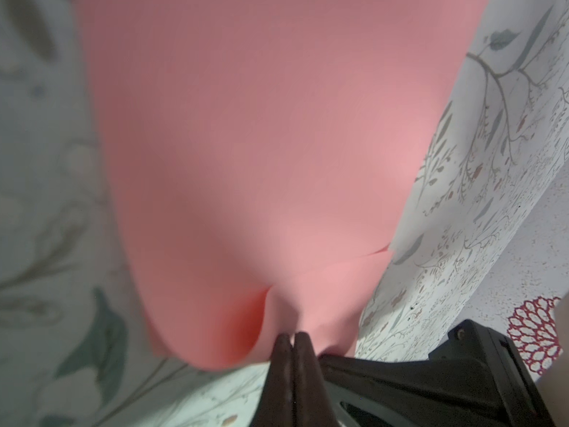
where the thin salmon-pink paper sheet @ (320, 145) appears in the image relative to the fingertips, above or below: above
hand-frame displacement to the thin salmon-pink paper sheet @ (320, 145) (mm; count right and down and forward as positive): 7, -73, 1
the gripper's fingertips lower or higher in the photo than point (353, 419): higher
